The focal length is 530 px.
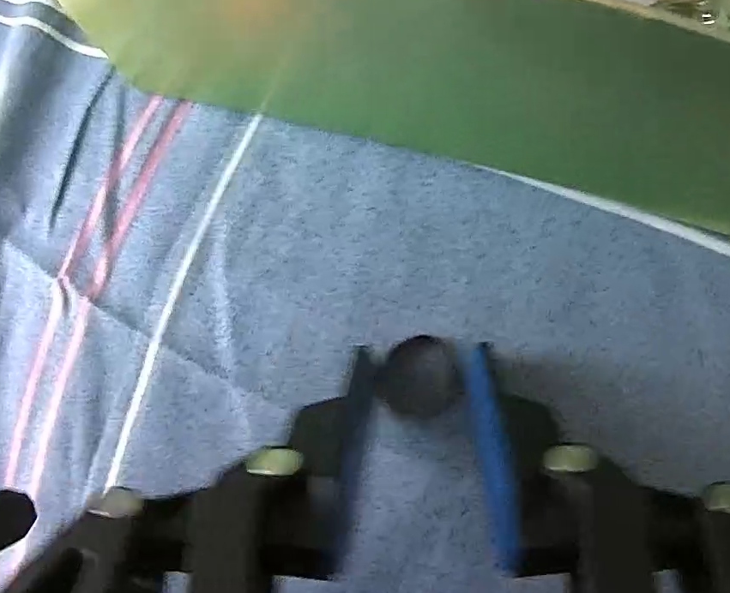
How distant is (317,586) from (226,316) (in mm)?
78

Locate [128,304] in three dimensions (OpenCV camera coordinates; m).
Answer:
(-0.074, 0.004, 0.154)

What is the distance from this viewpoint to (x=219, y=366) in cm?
14.4

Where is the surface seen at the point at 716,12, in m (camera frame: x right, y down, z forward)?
(0.116, -0.092, 0.128)

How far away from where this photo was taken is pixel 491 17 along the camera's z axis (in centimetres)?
8.0

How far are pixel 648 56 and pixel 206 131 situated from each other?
0.446ft

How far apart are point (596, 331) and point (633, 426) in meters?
0.027

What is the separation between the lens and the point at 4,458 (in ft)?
0.496

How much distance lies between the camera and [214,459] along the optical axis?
0.138 m

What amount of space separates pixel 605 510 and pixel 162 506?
0.068m

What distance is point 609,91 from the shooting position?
0.087 meters

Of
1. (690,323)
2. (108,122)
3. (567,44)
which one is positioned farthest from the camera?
(108,122)

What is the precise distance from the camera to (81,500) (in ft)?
0.467

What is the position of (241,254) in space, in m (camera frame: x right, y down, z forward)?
(-0.036, -0.011, 0.150)

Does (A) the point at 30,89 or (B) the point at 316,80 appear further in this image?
(A) the point at 30,89

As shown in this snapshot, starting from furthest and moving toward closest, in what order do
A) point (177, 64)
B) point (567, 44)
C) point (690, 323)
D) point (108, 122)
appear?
point (108, 122), point (177, 64), point (690, 323), point (567, 44)

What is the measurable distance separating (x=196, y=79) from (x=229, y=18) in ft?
0.147

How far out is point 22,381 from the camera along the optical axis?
156mm

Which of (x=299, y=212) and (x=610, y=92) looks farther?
(x=299, y=212)

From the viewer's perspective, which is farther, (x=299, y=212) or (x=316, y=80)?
(x=299, y=212)

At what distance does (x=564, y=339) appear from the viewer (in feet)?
0.418

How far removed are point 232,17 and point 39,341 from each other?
126 mm

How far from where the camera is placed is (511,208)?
0.138 metres
